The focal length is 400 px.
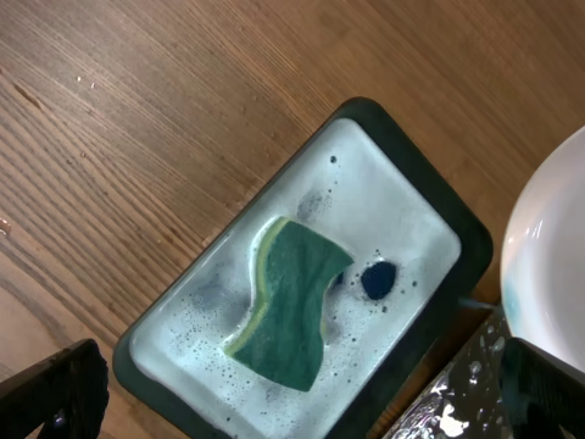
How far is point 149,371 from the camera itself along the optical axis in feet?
0.940

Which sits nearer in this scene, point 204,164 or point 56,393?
point 56,393

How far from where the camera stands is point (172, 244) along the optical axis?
300 millimetres

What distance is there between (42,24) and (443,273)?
0.372 meters

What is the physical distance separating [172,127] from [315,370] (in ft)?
0.719

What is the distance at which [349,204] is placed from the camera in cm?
33.4

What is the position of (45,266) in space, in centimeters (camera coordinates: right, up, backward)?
(-17.1, -3.3, -27.6)

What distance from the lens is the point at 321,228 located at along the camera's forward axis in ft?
1.071

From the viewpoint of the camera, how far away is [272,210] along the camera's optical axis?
0.316 metres

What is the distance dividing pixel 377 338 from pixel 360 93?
21.4 cm

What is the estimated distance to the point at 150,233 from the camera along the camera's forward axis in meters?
0.296

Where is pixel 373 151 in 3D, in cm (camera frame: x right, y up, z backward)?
(7.0, 5.9, -34.1)

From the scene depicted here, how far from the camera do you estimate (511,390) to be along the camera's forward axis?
89mm

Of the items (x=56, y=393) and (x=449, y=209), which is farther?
(x=449, y=209)

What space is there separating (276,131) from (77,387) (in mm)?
265

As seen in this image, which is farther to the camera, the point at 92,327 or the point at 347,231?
the point at 347,231

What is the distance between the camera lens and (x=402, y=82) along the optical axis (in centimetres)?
35.9
